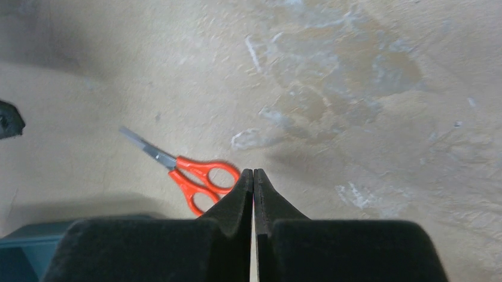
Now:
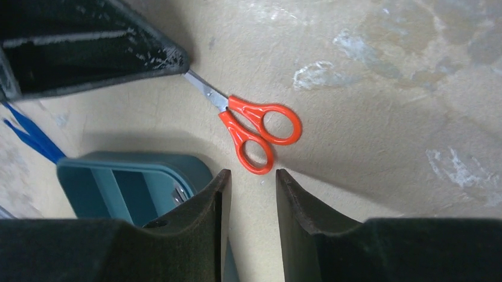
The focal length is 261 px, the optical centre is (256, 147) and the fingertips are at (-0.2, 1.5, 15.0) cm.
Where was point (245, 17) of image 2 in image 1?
[186, 96]
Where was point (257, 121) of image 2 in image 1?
[204, 177]
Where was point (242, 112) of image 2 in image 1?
[189, 170]
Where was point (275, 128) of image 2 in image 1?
[220, 181]
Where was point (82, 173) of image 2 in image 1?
[9, 253]
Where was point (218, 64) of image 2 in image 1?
[165, 133]
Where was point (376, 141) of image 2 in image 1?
[300, 184]
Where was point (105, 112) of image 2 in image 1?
[41, 183]
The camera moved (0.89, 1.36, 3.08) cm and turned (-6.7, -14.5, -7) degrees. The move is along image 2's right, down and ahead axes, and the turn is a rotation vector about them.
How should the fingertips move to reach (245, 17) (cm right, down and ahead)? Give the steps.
In image 1: (186, 96)
Lens distortion: small
With the camera's turn undone = (186, 96) rotated by (6.7, 14.5, 7) degrees = (261, 61)
Shift in y = 61 - 17 = 44 px
Pixels from centre = 61 - 147 = -86 px
Depth = (focal length × move down - pixels from centre × move ahead) / shift = (261 × 1.36 - (-86) × 3.08) / 44 = (354.96 - (-264.88)) / 44 = 619.84 / 44 = 14.1 cm
Right of the camera = (x - centre x) × depth / focal length = (245 - 256) × 14.1 / 261 = -0.6 cm
Down from the camera = (y - centre y) × depth / focal length = (17 - 147) × 14.1 / 261 = -7.0 cm
Offset = (right, down, depth) - fingertips = (-0.6, -7.0, 14.1) - (-0.2, 1.5, 15.0) = (-0.4, -8.5, -0.9) cm
Between the fingers? no
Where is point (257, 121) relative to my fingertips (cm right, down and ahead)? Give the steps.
In image 1: (204, 177)
Lens distortion: small
With the camera's turn undone = (204, 177) rotated by (6.7, 14.5, 7) degrees = (269, 144)
Shift in y = 144 - 121 = 23 px
Pixels from centre = 144 - 147 = -3 px
Depth = (focal length × move down - pixels from centre × move ahead) / shift = (261 × 1.36 - (-3) × 3.08) / 23 = (354.96 - (-9.24)) / 23 = 364.2 / 23 = 15.8 cm
Right of the camera = (x - centre x) × depth / focal length = (257 - 256) × 15.8 / 261 = 0.1 cm
Down from the camera = (y - centre y) × depth / focal length = (121 - 147) × 15.8 / 261 = -1.6 cm
Offset = (right, down, depth) - fingertips = (0.1, -1.6, 15.8) - (-0.2, 1.5, 15.0) = (0.3, -3.1, 0.8) cm
Between the fingers? no
